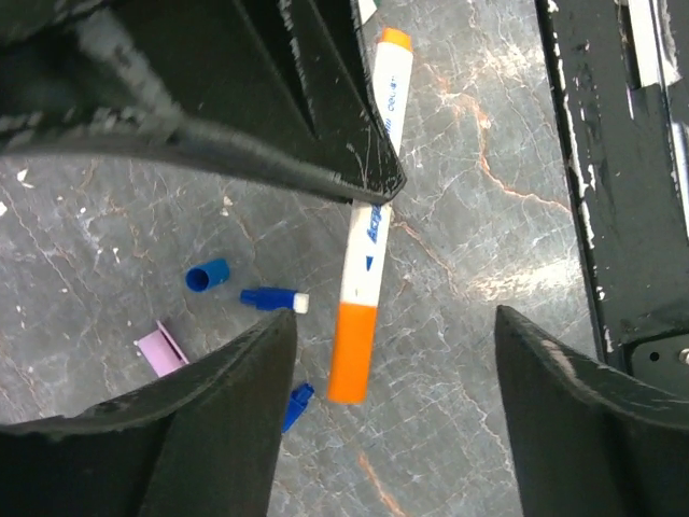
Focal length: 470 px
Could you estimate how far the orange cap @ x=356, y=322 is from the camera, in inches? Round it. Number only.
6
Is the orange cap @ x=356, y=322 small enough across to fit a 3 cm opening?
Yes.
